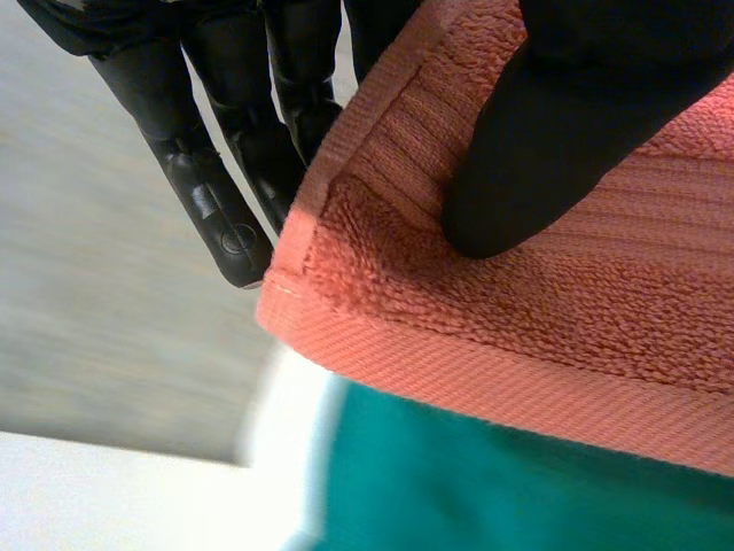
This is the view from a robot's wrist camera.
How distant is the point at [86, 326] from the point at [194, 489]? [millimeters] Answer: 237 mm.
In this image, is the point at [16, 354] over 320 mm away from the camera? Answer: Yes.
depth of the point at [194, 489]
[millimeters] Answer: 548 mm.
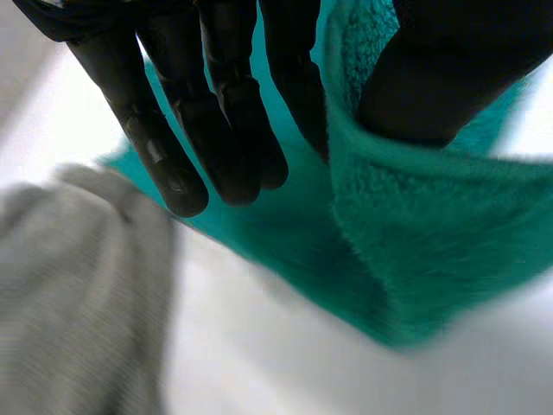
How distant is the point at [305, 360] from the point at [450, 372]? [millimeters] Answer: 74 mm.
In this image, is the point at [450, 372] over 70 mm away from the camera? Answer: Yes.
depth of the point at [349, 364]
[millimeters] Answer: 183 mm.
